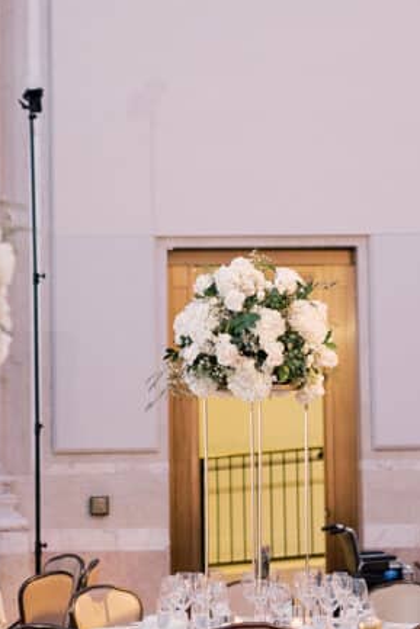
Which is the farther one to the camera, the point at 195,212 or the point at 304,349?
the point at 195,212

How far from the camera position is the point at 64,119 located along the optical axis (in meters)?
12.8

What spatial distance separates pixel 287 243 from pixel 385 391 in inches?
48.6

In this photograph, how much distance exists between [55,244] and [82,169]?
549 millimetres

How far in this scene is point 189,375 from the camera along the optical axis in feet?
29.5

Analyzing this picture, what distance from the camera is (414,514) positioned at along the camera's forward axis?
13.1 m

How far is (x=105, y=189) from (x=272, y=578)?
15.6 ft

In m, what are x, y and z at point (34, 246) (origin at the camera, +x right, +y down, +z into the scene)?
(-1.17, -0.45, 12.47)

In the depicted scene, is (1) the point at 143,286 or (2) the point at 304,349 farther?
(1) the point at 143,286

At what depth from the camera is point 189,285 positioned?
13.1 meters

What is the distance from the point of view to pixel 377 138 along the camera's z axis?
13.1m

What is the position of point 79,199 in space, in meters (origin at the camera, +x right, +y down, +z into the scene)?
(-0.90, -0.79, 12.84)

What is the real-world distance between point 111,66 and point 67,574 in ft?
14.3

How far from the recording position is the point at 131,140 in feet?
42.4

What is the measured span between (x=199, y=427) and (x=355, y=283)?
4.87ft

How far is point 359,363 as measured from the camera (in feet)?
43.3

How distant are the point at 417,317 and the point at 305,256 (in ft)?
2.91

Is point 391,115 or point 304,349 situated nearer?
point 304,349

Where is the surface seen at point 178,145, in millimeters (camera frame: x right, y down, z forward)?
(-221, -1167, 12973)

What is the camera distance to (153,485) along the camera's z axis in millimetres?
12877

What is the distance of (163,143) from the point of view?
12963mm
